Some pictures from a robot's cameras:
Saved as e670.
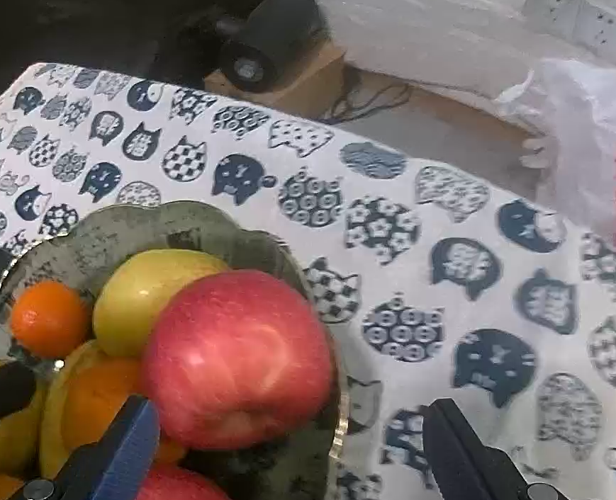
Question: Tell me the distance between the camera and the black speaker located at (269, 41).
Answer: About 69.1 centimetres.

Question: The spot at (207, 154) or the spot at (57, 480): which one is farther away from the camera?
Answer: The spot at (207, 154).

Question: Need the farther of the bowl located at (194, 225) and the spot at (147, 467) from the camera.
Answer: The bowl located at (194, 225).

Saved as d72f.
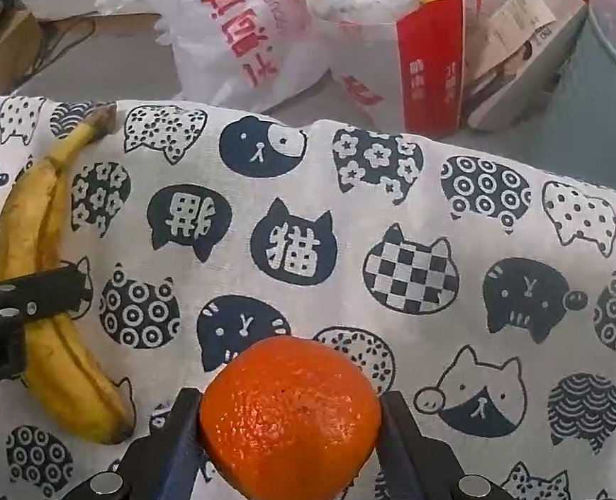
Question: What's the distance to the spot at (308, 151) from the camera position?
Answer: About 18.4 centimetres.

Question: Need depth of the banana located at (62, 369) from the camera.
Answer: About 15.0 centimetres.

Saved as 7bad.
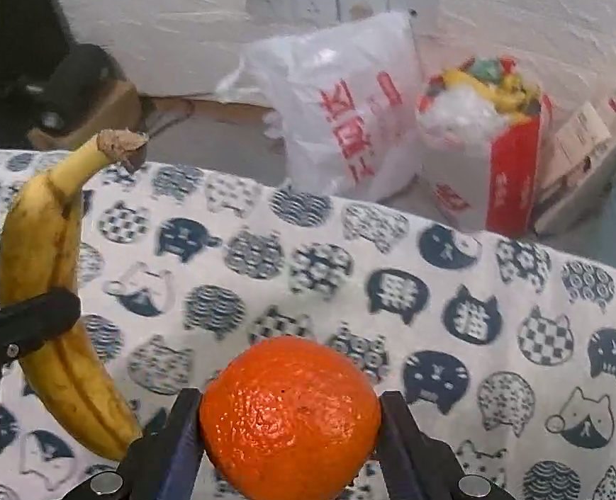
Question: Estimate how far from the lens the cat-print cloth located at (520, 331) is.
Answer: About 23.9 centimetres.

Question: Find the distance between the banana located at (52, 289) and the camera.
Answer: About 14.4 centimetres.

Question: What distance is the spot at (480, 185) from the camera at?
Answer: About 56.6 centimetres.

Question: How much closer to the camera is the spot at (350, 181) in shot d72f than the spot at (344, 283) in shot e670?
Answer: 5.6 centimetres.

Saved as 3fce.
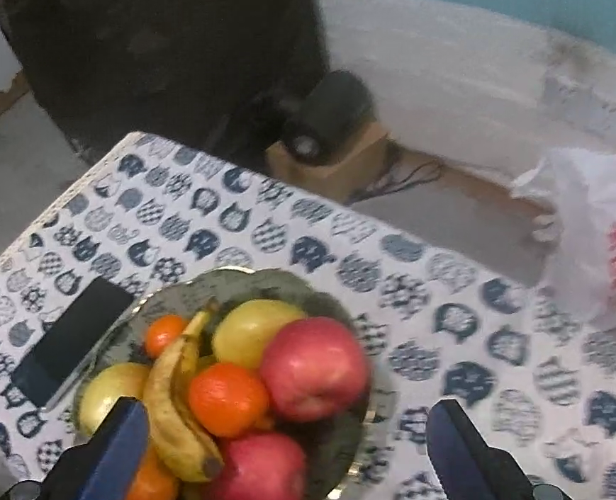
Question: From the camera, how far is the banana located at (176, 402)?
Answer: About 27.0 centimetres.

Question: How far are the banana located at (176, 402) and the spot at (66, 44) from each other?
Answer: About 65.0 centimetres.

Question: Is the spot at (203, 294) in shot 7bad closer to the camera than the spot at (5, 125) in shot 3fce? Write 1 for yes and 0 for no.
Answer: 1

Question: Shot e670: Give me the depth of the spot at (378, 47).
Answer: About 79.1 centimetres.

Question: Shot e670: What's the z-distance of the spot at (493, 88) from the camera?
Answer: About 70.8 centimetres.

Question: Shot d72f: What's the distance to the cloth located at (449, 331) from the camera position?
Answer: About 17.0 centimetres.

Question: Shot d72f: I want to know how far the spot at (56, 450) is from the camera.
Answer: About 16.4 centimetres.

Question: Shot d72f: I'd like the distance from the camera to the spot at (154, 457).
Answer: About 8.0 centimetres.

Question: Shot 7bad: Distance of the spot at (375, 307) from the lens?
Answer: About 26.0 centimetres.

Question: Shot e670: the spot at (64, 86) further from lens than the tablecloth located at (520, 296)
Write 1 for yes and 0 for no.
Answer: 1

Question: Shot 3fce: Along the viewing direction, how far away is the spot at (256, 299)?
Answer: About 34.2 centimetres.

